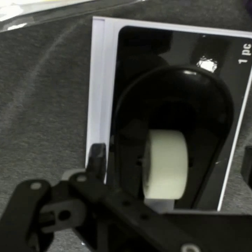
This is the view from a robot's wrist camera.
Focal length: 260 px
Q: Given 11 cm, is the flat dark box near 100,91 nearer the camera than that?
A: No.
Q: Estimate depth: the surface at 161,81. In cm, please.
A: The depth is 19.8 cm.
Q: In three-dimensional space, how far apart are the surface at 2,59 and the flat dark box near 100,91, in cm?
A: That's roughly 8.0 cm.
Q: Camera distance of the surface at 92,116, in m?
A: Looks like 0.216 m.
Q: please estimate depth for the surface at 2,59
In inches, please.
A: The camera is 7.9 in from the surface at 2,59.
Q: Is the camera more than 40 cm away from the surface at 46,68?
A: No.
